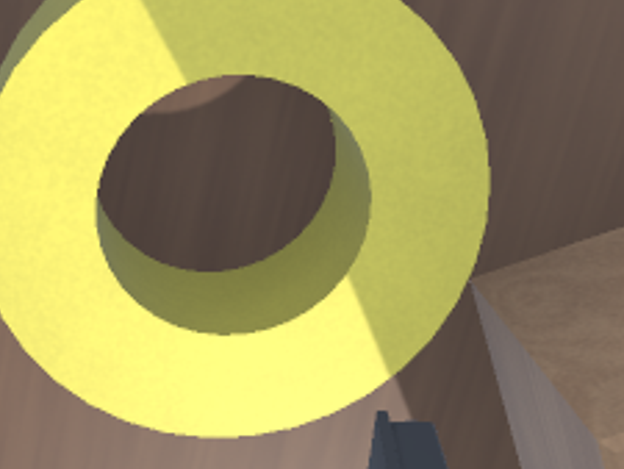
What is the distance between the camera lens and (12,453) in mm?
167

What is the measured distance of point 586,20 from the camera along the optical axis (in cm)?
16.0

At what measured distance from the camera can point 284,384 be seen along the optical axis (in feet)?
0.49

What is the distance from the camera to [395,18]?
0.444 feet

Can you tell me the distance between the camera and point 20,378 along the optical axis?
0.16 m

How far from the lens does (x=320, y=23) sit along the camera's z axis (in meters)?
0.13

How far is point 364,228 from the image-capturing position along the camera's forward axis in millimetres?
145

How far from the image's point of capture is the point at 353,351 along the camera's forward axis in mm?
150

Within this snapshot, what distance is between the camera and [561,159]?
6.57 inches
